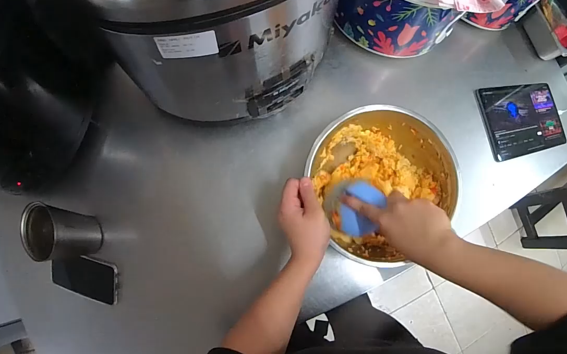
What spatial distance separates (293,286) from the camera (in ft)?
1.25

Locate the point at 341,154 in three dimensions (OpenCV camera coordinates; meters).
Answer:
(0.096, -0.038, 0.529)

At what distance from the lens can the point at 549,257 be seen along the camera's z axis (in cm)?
130.0

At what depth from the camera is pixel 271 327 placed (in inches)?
13.96

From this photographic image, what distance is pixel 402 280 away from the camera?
125.6 cm

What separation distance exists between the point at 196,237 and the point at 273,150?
206 millimetres

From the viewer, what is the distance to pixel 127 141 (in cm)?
55.3

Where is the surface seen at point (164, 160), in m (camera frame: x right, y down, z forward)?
(-0.217, -0.026, 0.552)

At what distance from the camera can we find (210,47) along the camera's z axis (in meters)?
0.29

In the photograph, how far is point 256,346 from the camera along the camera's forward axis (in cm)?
34.4

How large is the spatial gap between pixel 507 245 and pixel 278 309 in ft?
4.75

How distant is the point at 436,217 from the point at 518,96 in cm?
47.0

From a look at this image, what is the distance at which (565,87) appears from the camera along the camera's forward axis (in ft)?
1.89

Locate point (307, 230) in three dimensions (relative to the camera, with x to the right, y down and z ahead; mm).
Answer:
(29, 67, 394)

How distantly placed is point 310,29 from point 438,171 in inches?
11.80

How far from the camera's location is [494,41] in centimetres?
60.1

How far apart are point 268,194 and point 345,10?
34.9 centimetres

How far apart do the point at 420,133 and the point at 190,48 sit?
0.37m
